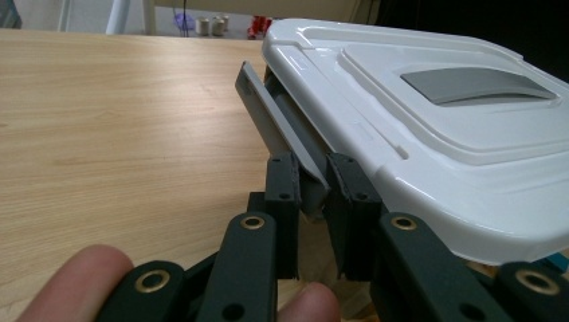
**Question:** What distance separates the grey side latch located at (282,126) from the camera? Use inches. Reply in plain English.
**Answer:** The estimated depth of the grey side latch located at (282,126) from the camera is 4.1 in.

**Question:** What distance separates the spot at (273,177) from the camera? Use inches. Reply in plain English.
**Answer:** The estimated depth of the spot at (273,177) from the camera is 3.3 in.

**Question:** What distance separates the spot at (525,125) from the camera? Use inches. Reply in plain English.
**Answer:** The estimated depth of the spot at (525,125) from the camera is 5.5 in.

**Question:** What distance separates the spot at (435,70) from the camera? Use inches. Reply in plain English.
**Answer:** The estimated depth of the spot at (435,70) from the camera is 6.7 in.

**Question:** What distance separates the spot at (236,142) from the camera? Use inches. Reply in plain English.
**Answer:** The estimated depth of the spot at (236,142) from the camera is 11.3 in.

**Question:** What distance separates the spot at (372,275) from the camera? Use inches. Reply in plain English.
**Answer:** The estimated depth of the spot at (372,275) from the camera is 2.9 in.

